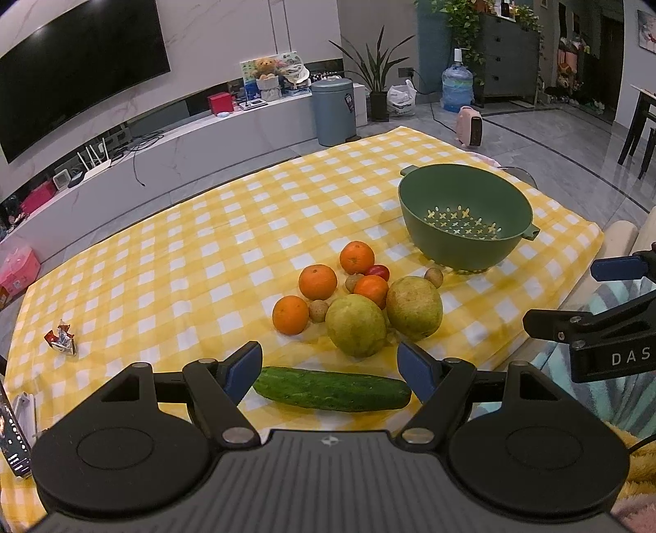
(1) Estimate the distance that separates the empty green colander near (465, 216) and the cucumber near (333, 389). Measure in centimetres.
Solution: 36.5 centimetres
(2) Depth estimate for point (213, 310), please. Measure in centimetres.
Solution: 39.0 centimetres
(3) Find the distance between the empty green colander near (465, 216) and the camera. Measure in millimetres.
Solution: 470 millimetres
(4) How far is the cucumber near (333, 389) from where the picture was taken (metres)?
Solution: 0.264 metres
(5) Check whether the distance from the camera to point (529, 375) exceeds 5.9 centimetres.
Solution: yes
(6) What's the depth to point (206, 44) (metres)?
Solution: 1.366 metres
